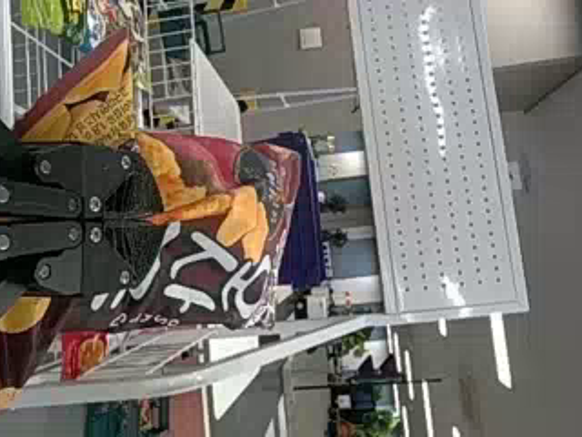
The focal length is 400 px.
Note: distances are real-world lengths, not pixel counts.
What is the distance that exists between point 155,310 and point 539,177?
3193 millimetres

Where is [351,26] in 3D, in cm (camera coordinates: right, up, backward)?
(9.1, 28.8, -58.6)

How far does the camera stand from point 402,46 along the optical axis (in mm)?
576

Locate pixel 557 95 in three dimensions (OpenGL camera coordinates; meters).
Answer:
(1.701, 0.785, -2.470)

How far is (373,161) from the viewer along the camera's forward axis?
1.854ft

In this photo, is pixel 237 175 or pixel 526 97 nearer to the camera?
pixel 237 175

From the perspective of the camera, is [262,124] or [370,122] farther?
[262,124]

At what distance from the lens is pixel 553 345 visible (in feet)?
9.175

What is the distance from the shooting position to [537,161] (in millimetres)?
2789

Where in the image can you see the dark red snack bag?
(222, 246)

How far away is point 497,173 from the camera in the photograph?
0.545 m

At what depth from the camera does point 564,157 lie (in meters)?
2.462

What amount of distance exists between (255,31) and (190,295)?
2.464 metres

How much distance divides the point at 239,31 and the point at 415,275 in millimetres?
2277

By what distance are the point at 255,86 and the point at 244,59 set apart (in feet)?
0.603

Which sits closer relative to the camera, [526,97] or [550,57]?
[550,57]

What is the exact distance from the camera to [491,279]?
0.532 m

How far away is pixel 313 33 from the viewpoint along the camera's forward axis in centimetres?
232.7
